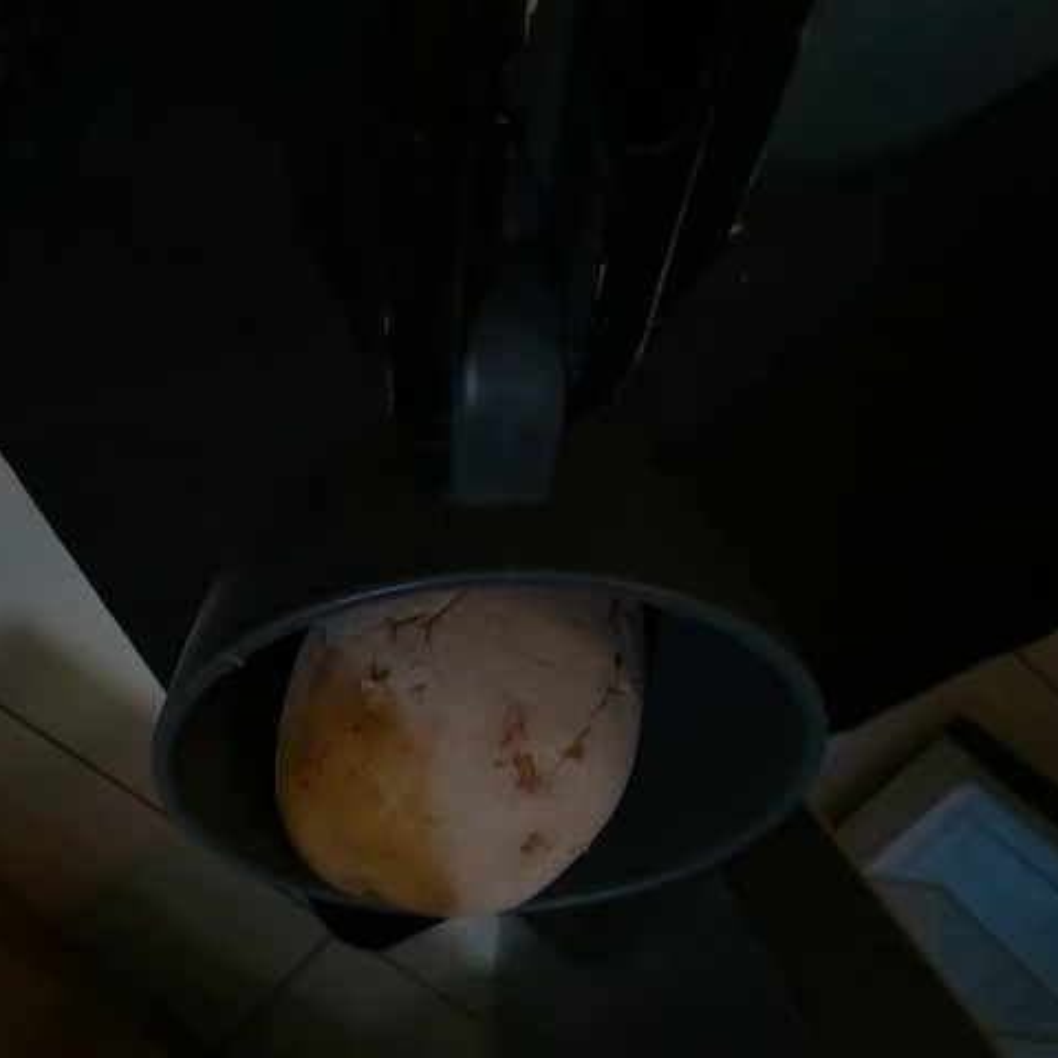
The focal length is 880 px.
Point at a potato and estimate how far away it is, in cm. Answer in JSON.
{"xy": [461, 726], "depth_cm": 11.4}
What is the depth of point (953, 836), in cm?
66.5
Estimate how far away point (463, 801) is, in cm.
11.6
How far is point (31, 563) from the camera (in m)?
0.690
